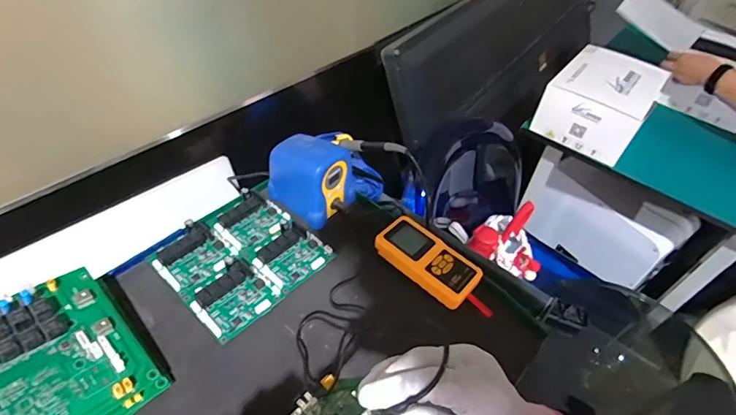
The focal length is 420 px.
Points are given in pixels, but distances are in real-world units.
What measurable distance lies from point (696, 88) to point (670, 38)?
246 mm

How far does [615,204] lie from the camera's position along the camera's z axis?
3.805 feet

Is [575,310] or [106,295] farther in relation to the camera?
[575,310]

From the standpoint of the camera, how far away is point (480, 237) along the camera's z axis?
0.950m

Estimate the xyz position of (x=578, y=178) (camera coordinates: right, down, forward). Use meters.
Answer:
(0.580, -0.079, 1.162)

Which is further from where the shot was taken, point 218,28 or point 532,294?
point 218,28

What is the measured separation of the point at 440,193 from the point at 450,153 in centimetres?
11.5

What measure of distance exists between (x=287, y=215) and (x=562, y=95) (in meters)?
0.643

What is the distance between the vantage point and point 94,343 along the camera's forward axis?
44.3 cm

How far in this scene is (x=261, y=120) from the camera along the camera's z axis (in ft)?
5.234

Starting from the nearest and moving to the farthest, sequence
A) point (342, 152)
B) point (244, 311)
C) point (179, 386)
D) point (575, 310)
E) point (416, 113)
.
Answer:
point (179, 386) → point (244, 311) → point (342, 152) → point (575, 310) → point (416, 113)

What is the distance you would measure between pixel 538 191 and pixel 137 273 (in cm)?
106.7

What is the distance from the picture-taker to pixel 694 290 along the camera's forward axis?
3.261 feet

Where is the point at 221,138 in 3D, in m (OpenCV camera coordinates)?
(-0.553, -0.261, 1.595)

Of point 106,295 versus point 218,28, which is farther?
point 218,28

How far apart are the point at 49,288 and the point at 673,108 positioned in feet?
4.275

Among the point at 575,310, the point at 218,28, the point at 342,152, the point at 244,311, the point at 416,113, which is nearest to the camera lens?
the point at 244,311

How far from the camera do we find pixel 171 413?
438mm

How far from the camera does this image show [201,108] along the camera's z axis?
1.531m

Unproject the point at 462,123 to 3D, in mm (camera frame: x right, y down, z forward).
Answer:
(217, -192, 967)

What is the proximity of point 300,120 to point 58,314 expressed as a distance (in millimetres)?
1233

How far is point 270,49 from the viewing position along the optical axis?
148.4cm

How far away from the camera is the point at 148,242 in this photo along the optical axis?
839mm
